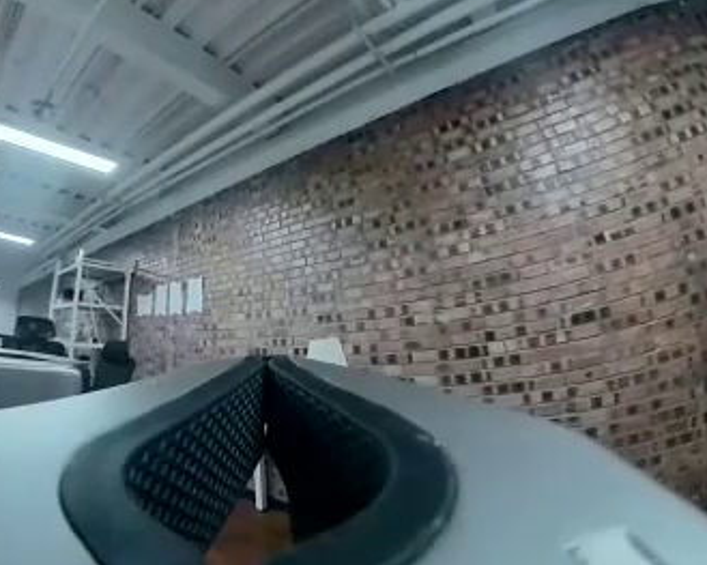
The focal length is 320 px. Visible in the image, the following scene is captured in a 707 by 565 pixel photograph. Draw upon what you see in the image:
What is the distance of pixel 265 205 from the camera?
2223mm

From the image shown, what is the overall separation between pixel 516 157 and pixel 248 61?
179.2 cm

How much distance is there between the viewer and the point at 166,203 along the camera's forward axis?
2.834 metres

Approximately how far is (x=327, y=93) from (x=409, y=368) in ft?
5.264

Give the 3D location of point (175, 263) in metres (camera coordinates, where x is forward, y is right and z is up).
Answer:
(2.675, -1.609, 0.119)

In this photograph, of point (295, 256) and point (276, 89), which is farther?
point (295, 256)

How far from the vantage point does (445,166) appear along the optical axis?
65.32 inches

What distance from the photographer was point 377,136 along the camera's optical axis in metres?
1.851

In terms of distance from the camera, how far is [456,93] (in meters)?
1.632

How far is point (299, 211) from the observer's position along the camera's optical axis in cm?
207.7

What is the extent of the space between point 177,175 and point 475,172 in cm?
231.6

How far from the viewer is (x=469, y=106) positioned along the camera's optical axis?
1.602m

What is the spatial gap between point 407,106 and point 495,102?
1.661 feet

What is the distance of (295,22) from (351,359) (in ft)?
6.695

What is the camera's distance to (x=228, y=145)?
2100 mm

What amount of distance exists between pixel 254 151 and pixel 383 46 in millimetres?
1323

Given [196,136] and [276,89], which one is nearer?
[276,89]

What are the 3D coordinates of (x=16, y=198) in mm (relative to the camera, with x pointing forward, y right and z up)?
(2864, -4633, 889)

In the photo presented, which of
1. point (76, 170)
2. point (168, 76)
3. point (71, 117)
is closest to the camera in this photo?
point (168, 76)

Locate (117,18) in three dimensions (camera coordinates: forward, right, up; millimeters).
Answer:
(1011, -1193, 1350)

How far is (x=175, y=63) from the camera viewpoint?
1385 mm

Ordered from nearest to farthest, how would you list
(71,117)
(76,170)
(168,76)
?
(168,76) < (71,117) < (76,170)

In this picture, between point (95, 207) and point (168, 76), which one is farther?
point (95, 207)
